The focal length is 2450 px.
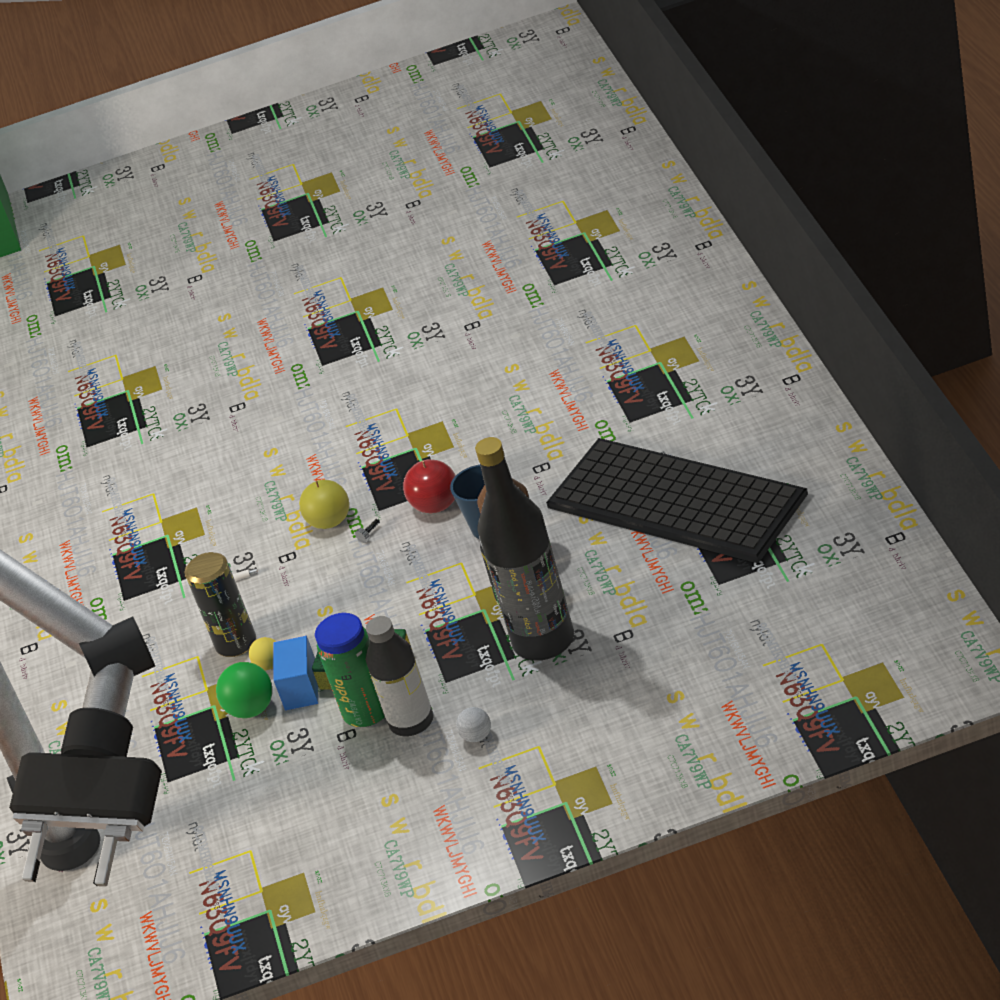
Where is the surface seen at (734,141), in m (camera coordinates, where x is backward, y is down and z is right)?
(-3.233, -0.473, 0.309)

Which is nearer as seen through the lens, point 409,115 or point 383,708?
point 383,708

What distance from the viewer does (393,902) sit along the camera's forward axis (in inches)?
104.01

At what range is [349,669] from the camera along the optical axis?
9.135 feet

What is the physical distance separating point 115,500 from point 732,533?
86.2cm

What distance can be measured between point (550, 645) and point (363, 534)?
34.9cm

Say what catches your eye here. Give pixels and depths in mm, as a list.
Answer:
- bottle (521, 562): 2773 mm
- ball (473, 724): 2770 mm

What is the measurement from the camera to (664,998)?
3499 mm

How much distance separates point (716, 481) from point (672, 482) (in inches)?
2.19

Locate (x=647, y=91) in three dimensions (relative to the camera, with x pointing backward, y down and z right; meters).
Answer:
(-3.695, -0.616, 0.222)

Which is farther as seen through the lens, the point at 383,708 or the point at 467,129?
the point at 467,129

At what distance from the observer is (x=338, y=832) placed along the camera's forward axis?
2737 mm

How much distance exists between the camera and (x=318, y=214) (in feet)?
12.141

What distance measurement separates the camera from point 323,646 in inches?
109.09

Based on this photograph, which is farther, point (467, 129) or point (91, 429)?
point (467, 129)

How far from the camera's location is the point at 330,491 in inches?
122.27

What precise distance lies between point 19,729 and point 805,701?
866mm

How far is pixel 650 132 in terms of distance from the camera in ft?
12.053
